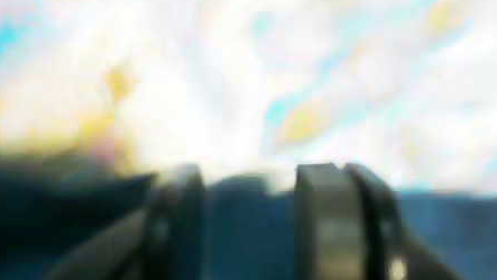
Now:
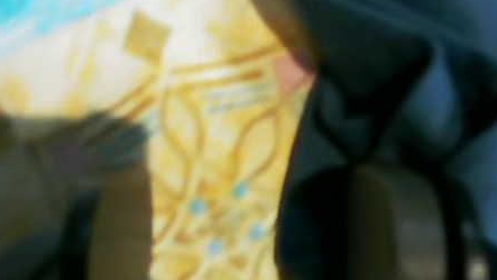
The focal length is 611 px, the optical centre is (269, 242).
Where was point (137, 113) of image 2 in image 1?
out of view
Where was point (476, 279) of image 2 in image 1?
on the gripper
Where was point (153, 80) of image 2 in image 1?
out of view
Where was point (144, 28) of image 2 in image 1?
out of view
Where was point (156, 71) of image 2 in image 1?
out of view
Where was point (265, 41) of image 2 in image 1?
out of view
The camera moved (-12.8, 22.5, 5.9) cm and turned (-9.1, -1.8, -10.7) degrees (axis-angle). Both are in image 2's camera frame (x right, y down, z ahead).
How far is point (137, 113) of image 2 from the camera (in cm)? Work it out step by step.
In image 1: out of view, so can't triangulate
Estimated depth ≈ 11.2 cm
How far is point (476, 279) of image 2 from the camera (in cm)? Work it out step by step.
In image 1: it moves with the camera, so can't triangulate
Estimated depth ≈ 8.1 cm
